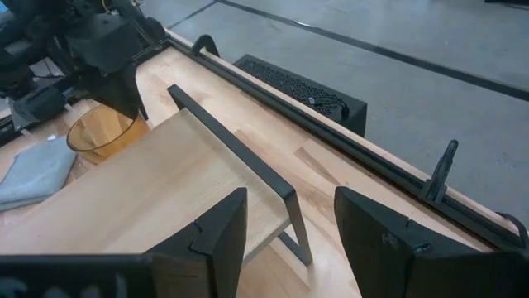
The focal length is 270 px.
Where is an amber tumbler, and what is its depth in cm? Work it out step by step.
Location: (103, 132)
Opposite edges: (74, 150), (125, 116)
Apparent size = √((125 - 74)² + (150 - 116)²) = 61 px
Physical size ≈ 7.9 cm
Depth = focal length · physical size / apparent size = 270 · 7.9 / 61 = 35.0 cm
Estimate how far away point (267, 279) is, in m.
0.33
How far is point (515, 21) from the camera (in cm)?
183.6
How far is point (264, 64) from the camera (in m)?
1.10
